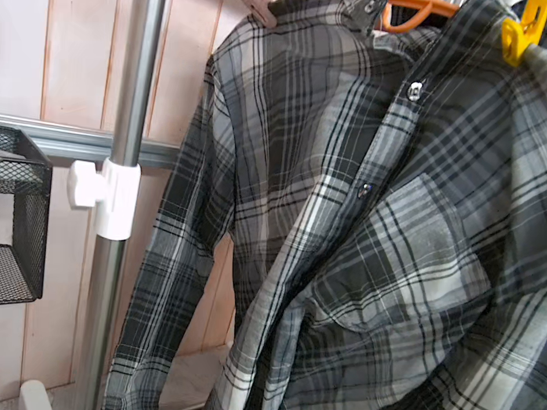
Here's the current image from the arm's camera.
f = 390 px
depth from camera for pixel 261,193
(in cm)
45.2 cm
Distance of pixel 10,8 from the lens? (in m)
0.380 m
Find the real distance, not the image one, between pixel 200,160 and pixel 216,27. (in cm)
18.6 cm
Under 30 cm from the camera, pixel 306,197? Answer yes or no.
no
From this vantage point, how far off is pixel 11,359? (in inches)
19.2 in
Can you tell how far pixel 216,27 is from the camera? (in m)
0.551 m
